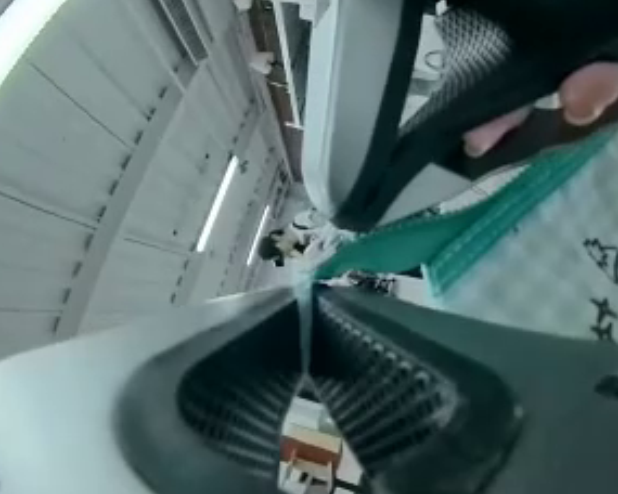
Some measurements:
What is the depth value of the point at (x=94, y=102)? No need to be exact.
about 184cm
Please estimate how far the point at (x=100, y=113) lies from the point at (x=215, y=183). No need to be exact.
about 246cm
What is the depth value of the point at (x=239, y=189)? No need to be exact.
about 435cm
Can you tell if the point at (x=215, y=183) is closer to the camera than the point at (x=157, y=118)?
nope
